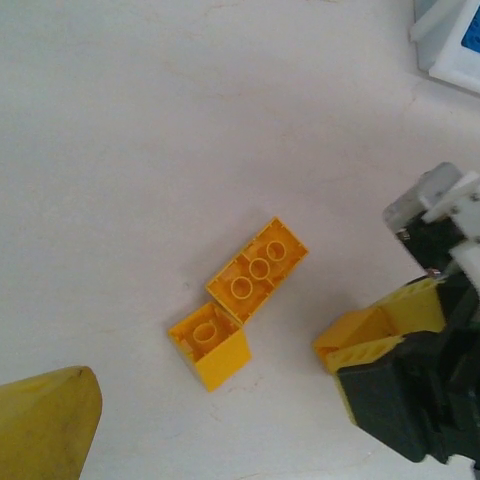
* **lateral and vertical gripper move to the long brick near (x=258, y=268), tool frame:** left 0.8 inches, down 1.9 inches
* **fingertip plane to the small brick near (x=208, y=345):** 3.9 inches
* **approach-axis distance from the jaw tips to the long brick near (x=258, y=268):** 5.4 inches
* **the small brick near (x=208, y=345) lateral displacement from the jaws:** left 1.8 inches
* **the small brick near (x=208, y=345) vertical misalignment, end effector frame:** down 2.9 inches
